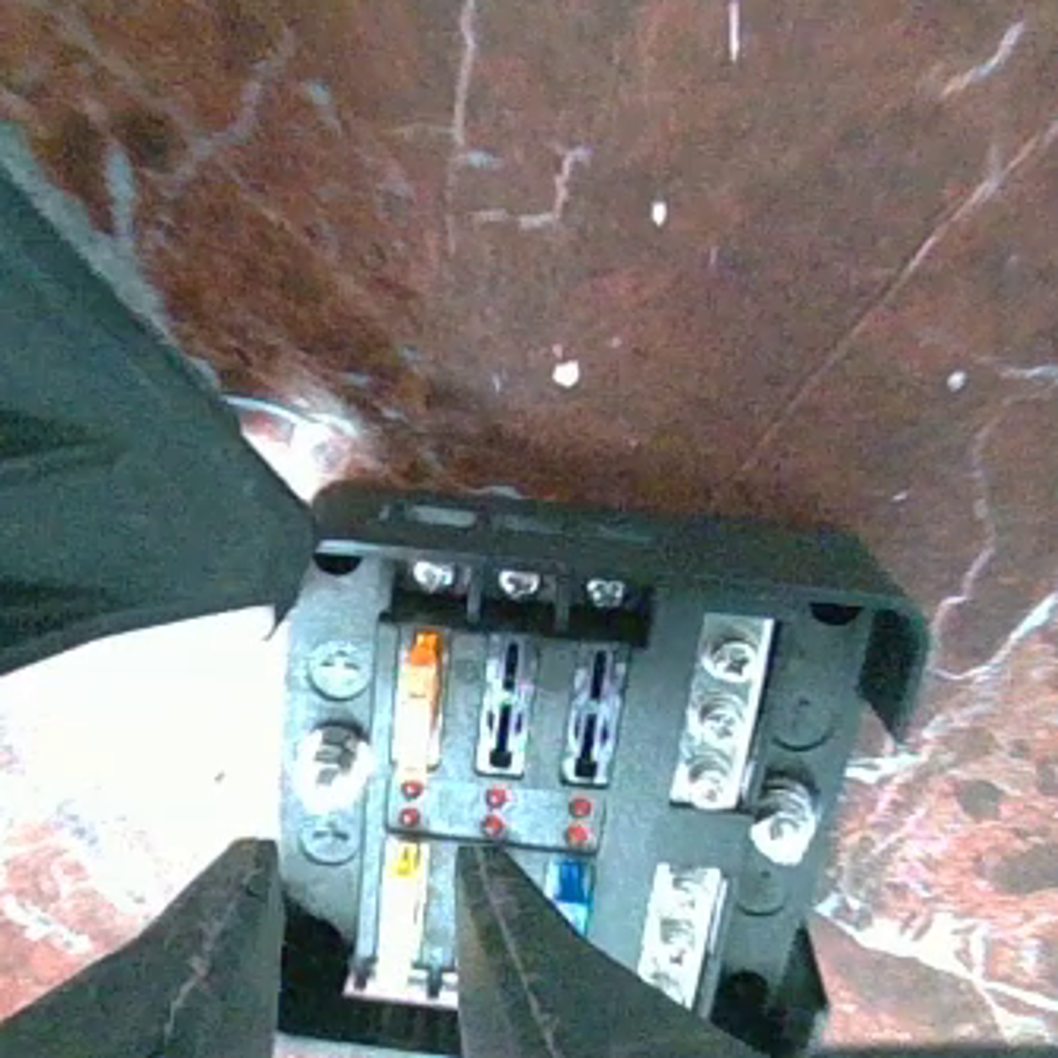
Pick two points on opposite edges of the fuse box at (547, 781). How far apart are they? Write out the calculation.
True span ~ 8.3 cm
Endpoints: (289, 758), (836, 808)
Span in the image = sqrt((836 - 289)**2 + (808 - 758)**2) = 549 px
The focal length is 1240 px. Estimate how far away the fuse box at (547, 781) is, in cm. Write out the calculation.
Distance = focal length * true span / span in the image = 1240 * 8.3 / 549 = 18.7 cm
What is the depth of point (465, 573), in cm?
17.3
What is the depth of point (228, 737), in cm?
21.1
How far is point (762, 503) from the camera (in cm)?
18.3
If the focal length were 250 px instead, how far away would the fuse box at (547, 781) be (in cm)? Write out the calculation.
Distance = focal length * true span / span in the image = 250 * 8.3 / 549 = 3.8 cm
